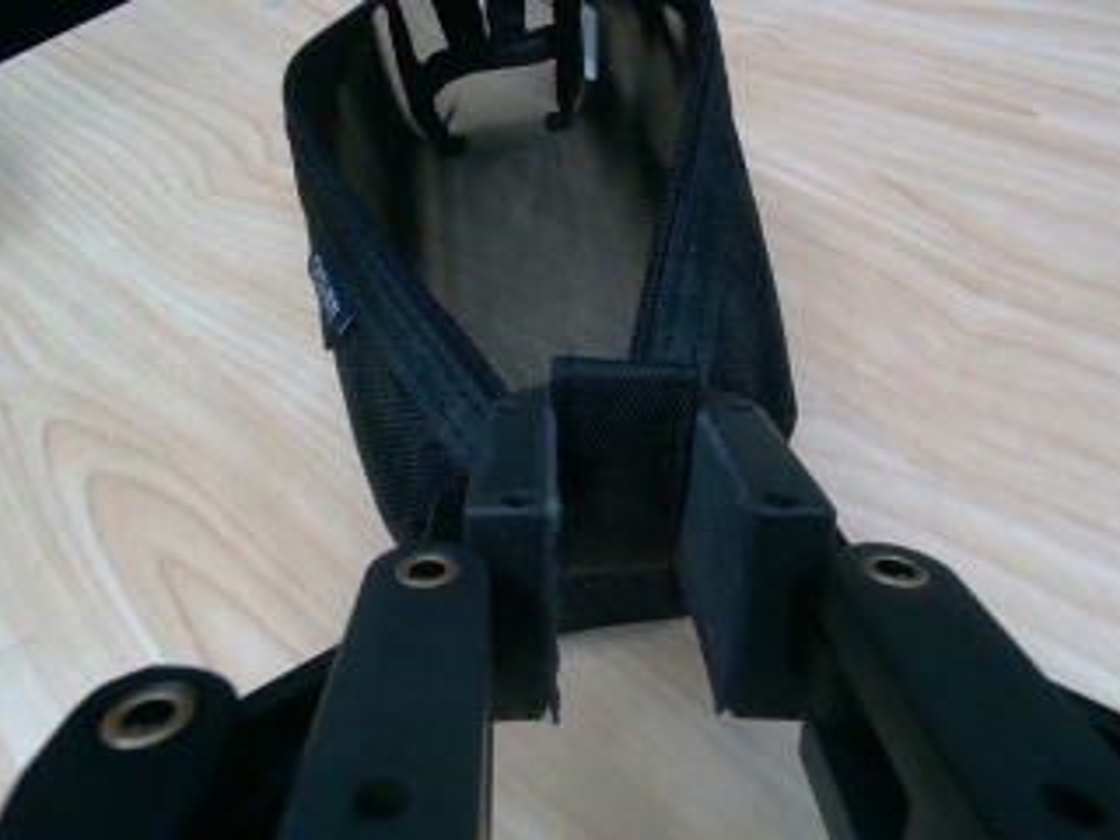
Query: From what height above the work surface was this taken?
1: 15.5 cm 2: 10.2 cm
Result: 1
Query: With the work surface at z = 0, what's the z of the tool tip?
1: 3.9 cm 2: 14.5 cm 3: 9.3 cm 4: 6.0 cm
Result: 4
